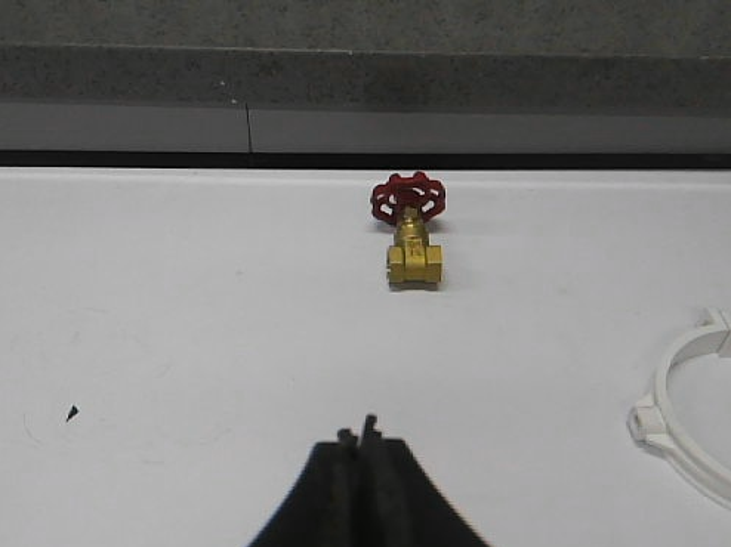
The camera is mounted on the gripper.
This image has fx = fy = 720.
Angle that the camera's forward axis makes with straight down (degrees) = 47
